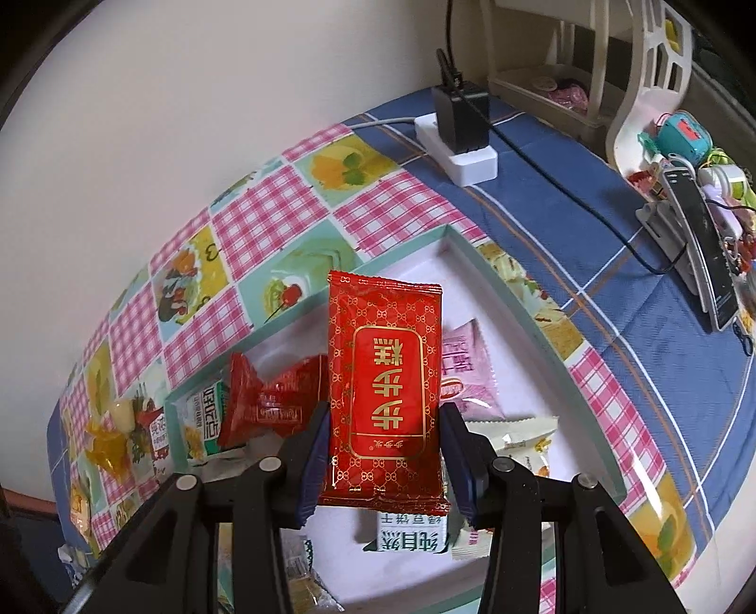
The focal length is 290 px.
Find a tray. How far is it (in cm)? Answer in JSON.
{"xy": [536, 384], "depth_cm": 17.4}
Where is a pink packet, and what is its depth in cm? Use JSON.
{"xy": [468, 382], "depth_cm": 15.5}
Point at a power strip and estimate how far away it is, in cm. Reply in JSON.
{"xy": [473, 167], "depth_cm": 23.6}
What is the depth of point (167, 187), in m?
0.273
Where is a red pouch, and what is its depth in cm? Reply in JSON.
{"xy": [384, 325], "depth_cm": 13.5}
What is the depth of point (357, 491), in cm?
10.7
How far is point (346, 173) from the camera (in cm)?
29.6
